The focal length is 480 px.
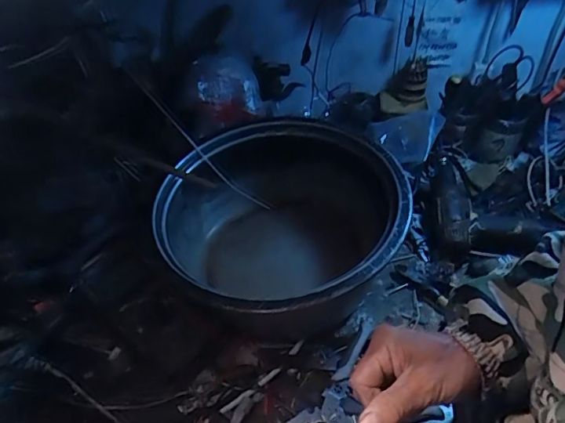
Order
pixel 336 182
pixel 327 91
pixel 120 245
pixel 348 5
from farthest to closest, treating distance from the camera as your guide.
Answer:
pixel 327 91 > pixel 348 5 > pixel 336 182 > pixel 120 245

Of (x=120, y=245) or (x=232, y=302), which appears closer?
(x=232, y=302)

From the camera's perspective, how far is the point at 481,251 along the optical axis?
0.760 m

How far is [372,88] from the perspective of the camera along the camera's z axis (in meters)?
1.011

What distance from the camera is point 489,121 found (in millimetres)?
935

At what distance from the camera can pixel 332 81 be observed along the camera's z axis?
95.1cm

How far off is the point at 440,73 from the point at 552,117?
227 millimetres

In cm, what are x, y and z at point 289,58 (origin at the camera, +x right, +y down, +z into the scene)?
(1.4, -29.5, 92.3)

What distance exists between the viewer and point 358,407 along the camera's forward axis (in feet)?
2.059

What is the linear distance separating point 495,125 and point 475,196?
15.1cm

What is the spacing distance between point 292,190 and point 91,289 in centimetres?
33.4

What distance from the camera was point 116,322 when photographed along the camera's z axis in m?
0.647

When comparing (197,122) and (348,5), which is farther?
(348,5)

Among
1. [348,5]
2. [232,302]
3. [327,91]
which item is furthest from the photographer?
[327,91]

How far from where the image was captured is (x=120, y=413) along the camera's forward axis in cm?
60.4

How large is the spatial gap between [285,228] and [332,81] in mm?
345

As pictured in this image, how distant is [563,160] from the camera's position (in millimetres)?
947

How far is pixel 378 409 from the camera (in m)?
0.374

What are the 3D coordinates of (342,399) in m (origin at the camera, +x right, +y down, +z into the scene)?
(0.078, 0.243, 0.621)

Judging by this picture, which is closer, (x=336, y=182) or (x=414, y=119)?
(x=336, y=182)

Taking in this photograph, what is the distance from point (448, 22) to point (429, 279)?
0.500m

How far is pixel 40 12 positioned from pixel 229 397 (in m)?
0.578

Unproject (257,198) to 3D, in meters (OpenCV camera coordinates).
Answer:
(-0.040, -0.021, 0.777)
